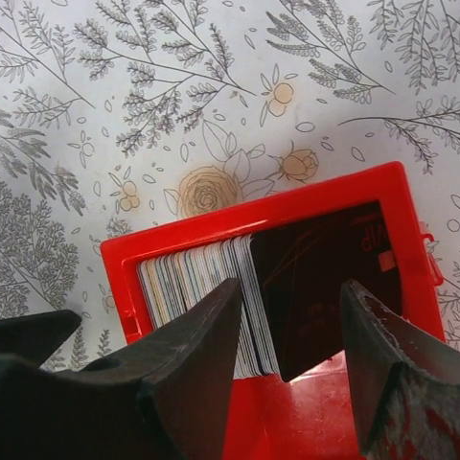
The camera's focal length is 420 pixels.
Q1. How far away from the fingertips is the red plastic bin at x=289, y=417?
A1. about 120 millimeters

